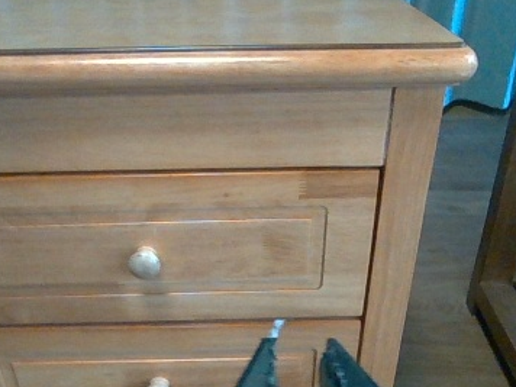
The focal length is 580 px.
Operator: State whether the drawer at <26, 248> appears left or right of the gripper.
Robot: Left
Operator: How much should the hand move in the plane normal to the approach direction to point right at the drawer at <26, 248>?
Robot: 7.1in to the left / 7.2in down
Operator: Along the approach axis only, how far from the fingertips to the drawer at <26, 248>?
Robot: 12.5in
